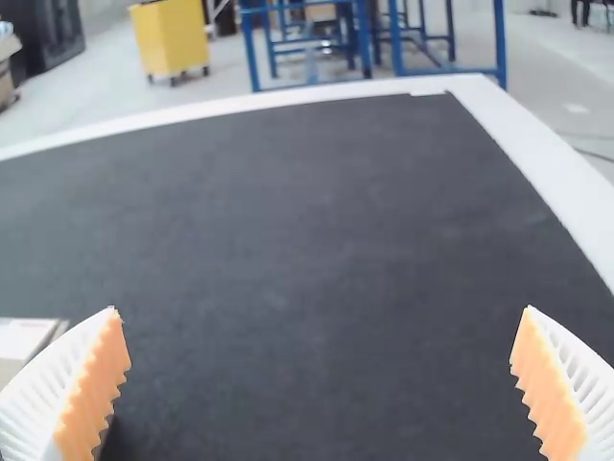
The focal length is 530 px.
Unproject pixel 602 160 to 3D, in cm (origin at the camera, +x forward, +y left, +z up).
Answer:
(240.7, -154.9, 43.6)

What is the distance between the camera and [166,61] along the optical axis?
14.436ft

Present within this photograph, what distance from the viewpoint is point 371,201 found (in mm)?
581

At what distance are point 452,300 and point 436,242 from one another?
0.090m

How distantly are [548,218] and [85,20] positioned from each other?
838.1cm

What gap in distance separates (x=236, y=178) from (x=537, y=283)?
41.0 cm

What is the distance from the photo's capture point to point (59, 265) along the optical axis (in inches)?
21.32

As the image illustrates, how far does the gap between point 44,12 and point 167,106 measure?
159.14 inches

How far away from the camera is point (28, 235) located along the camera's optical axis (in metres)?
0.622

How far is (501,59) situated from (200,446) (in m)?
3.147

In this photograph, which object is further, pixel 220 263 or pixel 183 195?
pixel 183 195

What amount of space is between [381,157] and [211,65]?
478.2 centimetres

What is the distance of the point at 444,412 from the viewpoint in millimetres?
318

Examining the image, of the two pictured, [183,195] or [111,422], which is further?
[183,195]

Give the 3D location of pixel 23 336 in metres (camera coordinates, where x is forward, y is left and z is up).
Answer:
(0.280, 0.183, -0.059)

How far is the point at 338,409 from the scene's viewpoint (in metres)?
0.334

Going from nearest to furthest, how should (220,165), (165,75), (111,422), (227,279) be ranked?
1. (111,422)
2. (227,279)
3. (220,165)
4. (165,75)

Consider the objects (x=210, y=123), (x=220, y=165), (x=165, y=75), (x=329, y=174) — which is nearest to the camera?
(x=329, y=174)

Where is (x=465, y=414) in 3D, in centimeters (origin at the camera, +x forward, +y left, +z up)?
(31.4, -9.8, -11.2)

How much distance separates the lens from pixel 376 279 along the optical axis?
454 millimetres

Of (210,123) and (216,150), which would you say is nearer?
(216,150)

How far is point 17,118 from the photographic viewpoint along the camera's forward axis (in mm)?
4681

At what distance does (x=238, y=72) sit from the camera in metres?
4.557
